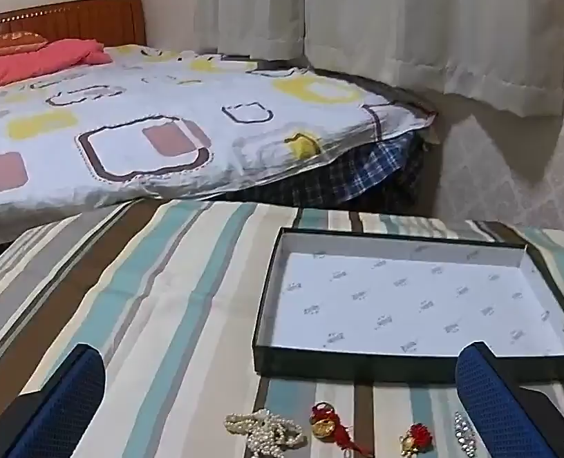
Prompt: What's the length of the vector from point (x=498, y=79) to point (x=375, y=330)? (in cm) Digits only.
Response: 78.4

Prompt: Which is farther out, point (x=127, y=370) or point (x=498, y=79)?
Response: point (x=498, y=79)

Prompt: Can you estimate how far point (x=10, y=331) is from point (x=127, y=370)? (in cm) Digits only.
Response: 15.5

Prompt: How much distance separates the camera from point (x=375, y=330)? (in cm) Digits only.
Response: 41.0

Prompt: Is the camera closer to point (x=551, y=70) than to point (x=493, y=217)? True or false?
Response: true

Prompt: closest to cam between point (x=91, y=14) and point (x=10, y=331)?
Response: point (x=10, y=331)

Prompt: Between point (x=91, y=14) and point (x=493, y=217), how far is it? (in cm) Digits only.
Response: 251.1

